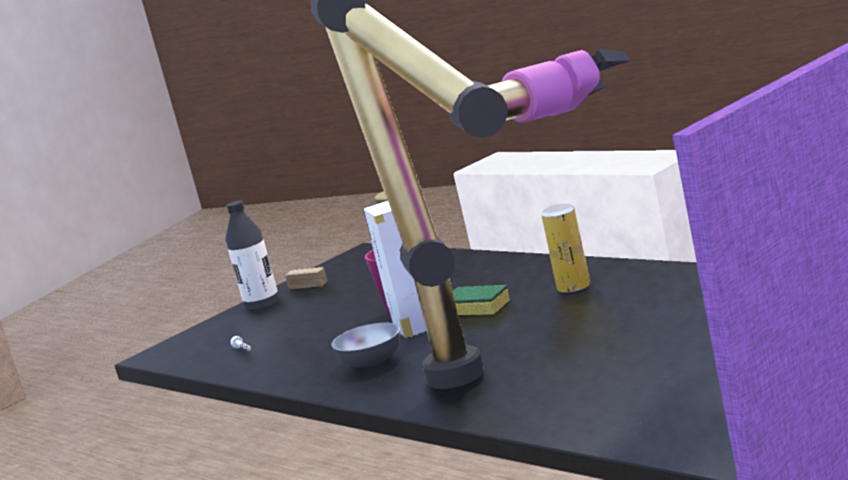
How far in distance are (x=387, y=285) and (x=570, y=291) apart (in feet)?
0.93

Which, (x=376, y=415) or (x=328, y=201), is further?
(x=328, y=201)

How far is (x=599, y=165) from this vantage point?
3537mm

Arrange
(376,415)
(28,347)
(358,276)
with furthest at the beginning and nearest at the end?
(28,347) → (358,276) → (376,415)

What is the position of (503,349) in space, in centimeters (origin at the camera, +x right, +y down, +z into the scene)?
(11.4, 15.8, 199.5)

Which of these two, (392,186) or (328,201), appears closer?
(392,186)

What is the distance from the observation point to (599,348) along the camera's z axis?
191.3 centimetres

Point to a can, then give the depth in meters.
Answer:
[565, 248], 2.131 meters

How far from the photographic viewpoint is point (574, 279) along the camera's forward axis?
2.15 meters

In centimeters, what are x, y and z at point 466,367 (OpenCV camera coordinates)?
(5.8, 17.4, 188.9)

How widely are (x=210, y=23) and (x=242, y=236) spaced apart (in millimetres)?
4626

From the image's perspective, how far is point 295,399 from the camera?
6.564 ft

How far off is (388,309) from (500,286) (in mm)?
189

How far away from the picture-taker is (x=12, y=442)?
4567 millimetres

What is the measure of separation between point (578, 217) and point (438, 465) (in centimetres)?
74.6

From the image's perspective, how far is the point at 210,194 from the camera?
7265 millimetres

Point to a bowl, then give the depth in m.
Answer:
(367, 344), 2.109 m

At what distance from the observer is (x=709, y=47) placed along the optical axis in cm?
571.8

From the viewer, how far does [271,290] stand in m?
2.48
